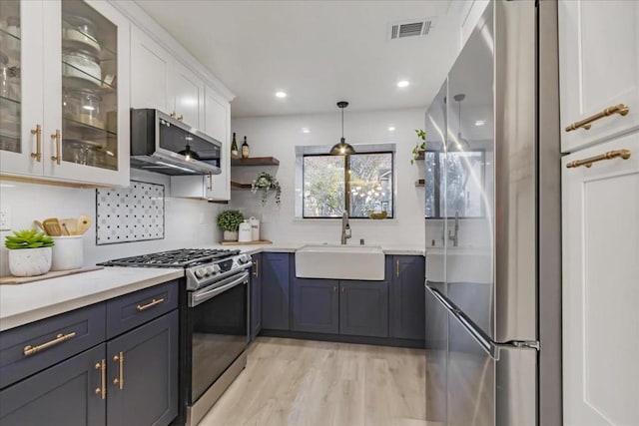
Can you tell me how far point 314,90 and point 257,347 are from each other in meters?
2.52

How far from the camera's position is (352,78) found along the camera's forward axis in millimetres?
2824

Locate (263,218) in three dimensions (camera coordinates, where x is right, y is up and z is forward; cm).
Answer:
(-69, -7, 389)

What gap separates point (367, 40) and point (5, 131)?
206cm

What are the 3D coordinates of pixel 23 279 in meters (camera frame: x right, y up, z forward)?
(-1.33, -0.30, 1.42)

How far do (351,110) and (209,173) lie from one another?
6.03 feet

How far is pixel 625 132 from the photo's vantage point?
2.29 ft

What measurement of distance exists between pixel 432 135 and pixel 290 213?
2.36 meters

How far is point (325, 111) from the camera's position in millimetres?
3703

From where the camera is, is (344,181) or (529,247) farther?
(344,181)

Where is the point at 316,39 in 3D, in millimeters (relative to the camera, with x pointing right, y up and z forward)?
(-24, 1215, 2223)

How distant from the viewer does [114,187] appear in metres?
1.88

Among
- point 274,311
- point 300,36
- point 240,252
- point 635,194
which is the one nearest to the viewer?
point 635,194

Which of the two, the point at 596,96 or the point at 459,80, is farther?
the point at 459,80

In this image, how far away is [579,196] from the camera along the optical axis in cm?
85

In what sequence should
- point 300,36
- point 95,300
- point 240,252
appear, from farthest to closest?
1. point 240,252
2. point 300,36
3. point 95,300

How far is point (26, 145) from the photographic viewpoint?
53.1 inches

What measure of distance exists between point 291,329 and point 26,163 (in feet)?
8.07

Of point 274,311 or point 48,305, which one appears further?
point 274,311

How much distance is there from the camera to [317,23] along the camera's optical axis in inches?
80.4

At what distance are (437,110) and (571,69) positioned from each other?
0.74 meters

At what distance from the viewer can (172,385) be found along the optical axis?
5.60 ft

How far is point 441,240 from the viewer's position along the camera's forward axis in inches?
59.4
